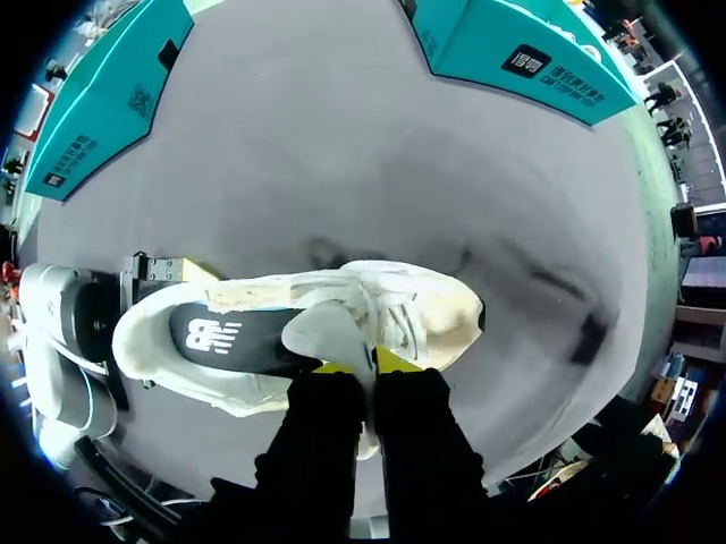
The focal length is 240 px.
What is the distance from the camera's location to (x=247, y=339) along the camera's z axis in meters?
0.17

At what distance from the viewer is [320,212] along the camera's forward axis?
0.21 metres

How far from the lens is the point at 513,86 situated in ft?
0.72

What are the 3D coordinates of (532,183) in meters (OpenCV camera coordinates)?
(0.201, -0.095, 0.233)

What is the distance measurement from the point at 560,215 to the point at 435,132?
0.20 metres

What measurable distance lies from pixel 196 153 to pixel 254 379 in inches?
9.50

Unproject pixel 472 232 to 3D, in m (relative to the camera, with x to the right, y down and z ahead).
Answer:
(0.104, -0.028, 0.224)

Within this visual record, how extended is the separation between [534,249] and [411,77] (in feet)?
0.82

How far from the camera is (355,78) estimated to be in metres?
0.22

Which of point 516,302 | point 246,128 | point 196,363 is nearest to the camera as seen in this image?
point 196,363

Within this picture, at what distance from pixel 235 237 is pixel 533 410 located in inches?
17.07

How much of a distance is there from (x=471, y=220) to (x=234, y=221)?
233 mm

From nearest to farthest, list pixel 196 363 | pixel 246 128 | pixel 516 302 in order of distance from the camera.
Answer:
1. pixel 196 363
2. pixel 246 128
3. pixel 516 302

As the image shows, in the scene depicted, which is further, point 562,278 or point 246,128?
point 562,278

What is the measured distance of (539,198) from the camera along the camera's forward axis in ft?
0.77

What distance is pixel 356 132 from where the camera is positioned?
21.5cm

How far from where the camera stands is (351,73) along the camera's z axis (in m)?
0.21

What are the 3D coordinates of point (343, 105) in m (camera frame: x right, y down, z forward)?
(-0.026, -0.163, 0.214)

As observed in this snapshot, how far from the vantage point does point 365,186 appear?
0.22 metres

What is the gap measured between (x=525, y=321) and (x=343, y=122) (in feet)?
0.97

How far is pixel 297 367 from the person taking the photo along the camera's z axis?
0.17m

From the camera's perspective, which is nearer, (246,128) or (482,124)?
(246,128)

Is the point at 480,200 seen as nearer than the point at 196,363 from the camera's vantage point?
No
